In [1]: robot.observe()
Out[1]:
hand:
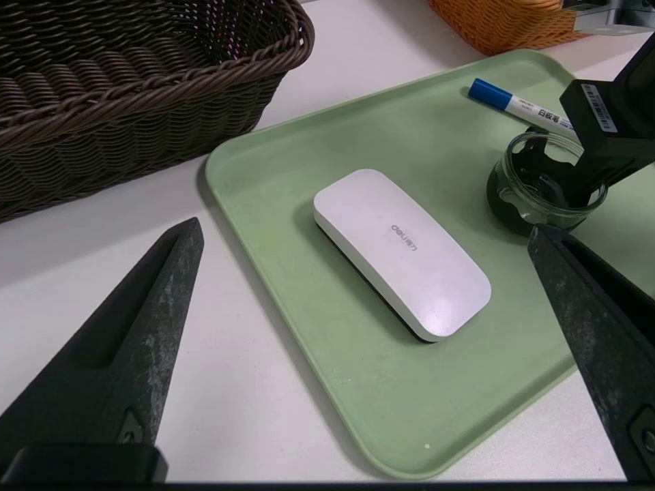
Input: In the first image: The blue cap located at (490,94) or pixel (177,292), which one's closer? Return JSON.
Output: {"result": "pixel (177,292)"}
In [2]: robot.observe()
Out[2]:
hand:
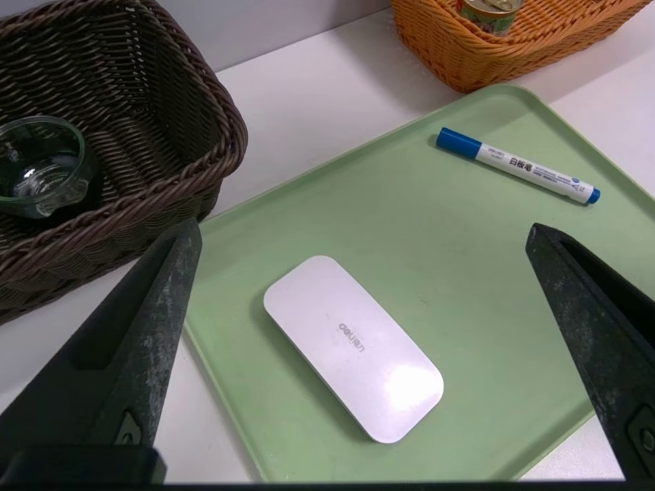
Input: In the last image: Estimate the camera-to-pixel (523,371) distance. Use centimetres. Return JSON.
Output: {"result_cm": 30.5}
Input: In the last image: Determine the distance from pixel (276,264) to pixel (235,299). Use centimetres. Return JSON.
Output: {"result_cm": 4.1}
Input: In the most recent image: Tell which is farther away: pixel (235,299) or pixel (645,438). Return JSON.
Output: {"result": "pixel (235,299)"}
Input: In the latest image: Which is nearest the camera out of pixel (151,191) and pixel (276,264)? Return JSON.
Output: {"result": "pixel (151,191)"}
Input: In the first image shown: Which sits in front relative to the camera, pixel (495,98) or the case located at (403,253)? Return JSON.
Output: {"result": "case located at (403,253)"}
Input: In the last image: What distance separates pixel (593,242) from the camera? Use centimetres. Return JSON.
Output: {"result_cm": 35.7}
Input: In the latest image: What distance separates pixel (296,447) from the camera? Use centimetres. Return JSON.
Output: {"result_cm": 28.0}
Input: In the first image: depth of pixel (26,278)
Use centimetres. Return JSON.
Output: {"result_cm": 27.8}
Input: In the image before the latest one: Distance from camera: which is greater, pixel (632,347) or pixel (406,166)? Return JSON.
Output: {"result": "pixel (406,166)"}
